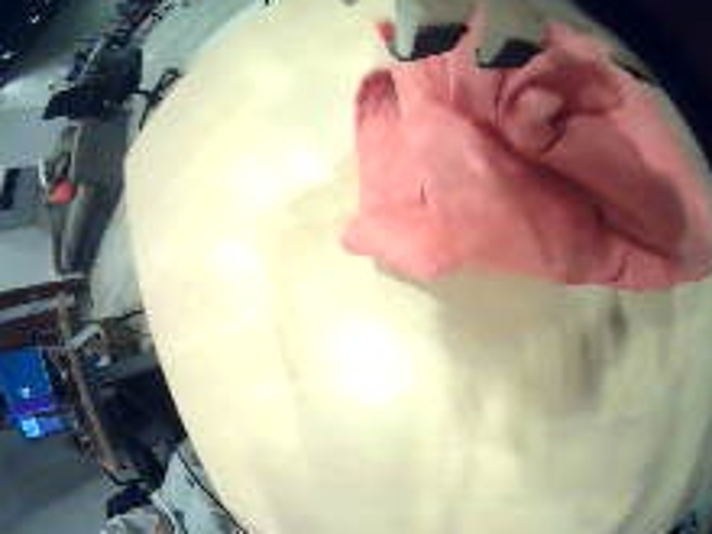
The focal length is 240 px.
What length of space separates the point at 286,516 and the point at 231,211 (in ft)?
1.114

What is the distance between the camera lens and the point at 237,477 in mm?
197

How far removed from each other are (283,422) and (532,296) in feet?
0.700

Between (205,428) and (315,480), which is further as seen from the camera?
(205,428)

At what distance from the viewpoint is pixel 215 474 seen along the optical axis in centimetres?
21.4

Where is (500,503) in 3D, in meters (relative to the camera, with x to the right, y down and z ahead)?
(0.120, 0.160, 0.110)

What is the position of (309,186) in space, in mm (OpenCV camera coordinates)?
(-32, -60, 178)

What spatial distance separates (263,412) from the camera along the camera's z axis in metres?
0.184

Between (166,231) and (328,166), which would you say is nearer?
(328,166)

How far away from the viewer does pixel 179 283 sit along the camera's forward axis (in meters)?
0.234

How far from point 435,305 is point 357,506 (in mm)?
190

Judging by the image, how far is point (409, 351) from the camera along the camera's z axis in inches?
5.79

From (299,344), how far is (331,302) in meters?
0.044

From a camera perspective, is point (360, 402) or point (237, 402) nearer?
point (360, 402)

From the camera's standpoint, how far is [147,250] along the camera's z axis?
0.873 ft

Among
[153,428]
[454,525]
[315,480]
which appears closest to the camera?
[454,525]

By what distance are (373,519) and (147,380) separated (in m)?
1.915

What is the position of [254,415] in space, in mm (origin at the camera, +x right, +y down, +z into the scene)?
(-98, 140, 188)

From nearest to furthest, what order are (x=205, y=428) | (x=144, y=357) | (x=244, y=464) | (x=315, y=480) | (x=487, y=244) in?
(x=487, y=244), (x=315, y=480), (x=244, y=464), (x=205, y=428), (x=144, y=357)

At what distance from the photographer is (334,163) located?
17.2 cm

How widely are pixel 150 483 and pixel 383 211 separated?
2.136m

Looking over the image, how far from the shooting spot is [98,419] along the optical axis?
42.7 centimetres

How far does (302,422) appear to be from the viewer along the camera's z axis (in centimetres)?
16.9
